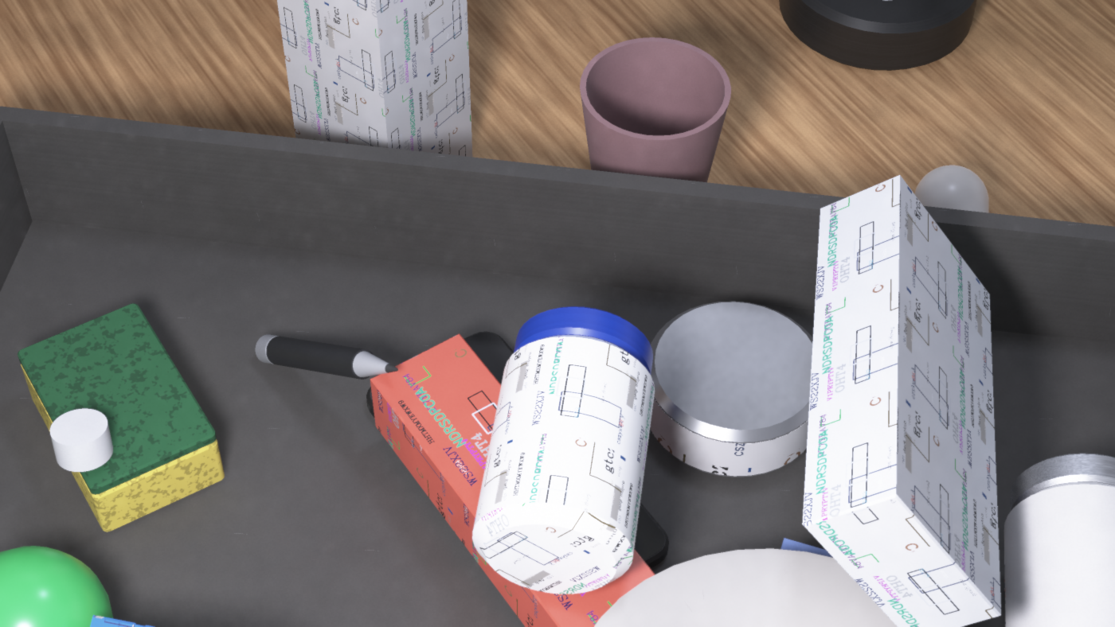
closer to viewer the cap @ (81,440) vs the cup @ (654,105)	cap
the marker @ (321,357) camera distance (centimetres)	86.0
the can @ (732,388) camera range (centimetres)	85.5
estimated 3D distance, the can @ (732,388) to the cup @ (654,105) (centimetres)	17.8
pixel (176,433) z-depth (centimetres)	83.4
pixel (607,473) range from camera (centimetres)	73.5
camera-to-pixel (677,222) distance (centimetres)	89.9
